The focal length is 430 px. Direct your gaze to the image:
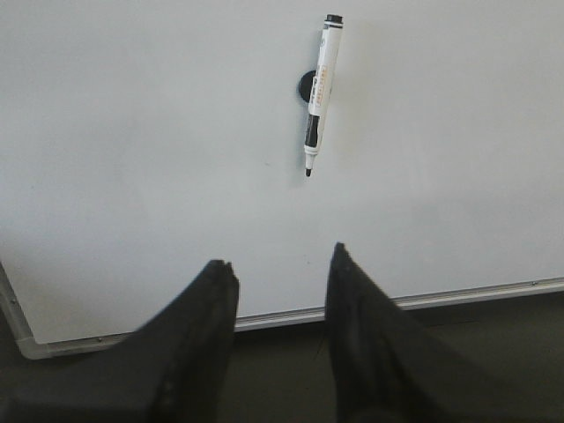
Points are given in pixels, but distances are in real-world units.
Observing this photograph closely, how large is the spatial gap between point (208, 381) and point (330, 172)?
1.114ft

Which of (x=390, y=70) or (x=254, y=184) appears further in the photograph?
(x=254, y=184)

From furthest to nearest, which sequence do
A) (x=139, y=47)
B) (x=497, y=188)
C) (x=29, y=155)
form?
(x=497, y=188), (x=29, y=155), (x=139, y=47)

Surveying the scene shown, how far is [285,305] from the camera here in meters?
0.478

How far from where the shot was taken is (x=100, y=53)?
367 mm

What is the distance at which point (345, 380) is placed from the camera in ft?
0.326

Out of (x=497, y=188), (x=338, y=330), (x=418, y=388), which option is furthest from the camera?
(x=497, y=188)

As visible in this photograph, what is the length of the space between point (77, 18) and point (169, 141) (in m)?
0.122

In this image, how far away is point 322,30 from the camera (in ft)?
1.155

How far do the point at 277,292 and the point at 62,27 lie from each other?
0.321m

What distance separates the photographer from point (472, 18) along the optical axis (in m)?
0.370

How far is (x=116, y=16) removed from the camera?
35.6cm

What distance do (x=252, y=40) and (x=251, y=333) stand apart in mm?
371

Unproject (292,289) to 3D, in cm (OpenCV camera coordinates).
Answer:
(1.0, 10.6, 47.0)

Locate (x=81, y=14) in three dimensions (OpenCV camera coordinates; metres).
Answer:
(-0.164, -0.144, 0.355)

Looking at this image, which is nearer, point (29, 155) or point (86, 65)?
point (86, 65)

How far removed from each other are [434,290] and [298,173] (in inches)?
8.10

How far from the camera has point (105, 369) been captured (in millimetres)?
66

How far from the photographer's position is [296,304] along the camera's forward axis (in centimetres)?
47.8

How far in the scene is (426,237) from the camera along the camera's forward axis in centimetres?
45.1

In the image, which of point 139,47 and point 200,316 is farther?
point 139,47

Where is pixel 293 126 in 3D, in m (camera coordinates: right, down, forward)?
(0.010, -0.061, 0.399)
